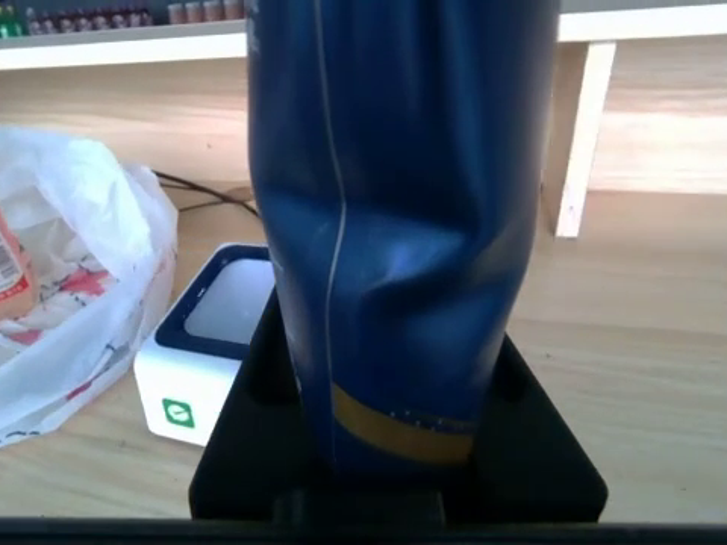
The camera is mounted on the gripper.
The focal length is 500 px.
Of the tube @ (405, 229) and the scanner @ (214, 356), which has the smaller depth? tube
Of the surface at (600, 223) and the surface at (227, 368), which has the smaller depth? surface at (227, 368)
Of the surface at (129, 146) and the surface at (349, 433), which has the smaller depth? surface at (349, 433)
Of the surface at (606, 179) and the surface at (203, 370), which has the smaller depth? surface at (203, 370)
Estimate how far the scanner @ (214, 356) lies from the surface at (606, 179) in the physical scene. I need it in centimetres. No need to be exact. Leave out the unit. 41
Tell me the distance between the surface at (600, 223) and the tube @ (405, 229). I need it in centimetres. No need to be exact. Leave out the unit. 45
